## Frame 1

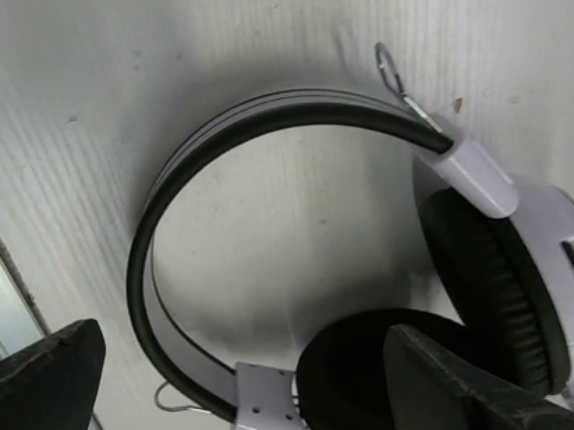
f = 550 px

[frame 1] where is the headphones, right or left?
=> Right.
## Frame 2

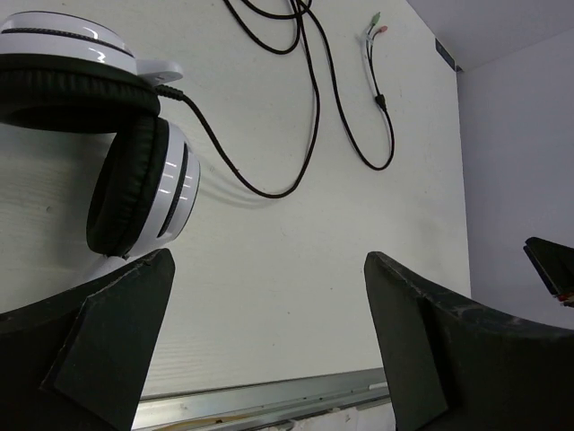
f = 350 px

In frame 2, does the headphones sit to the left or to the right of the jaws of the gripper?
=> Left.
